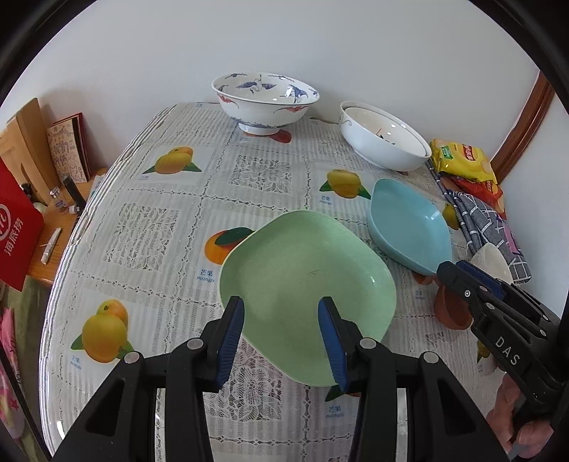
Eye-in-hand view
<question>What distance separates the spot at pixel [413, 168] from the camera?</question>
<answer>32.1 centimetres</answer>
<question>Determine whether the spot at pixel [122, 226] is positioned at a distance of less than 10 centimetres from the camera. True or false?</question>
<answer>false</answer>
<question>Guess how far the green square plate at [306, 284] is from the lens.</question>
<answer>20.1 centimetres</answer>
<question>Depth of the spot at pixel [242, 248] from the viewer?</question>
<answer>18.3 centimetres</answer>
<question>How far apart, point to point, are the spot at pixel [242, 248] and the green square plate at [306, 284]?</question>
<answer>6.8 centimetres</answer>
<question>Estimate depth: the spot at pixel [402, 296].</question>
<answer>22.3 centimetres</answer>
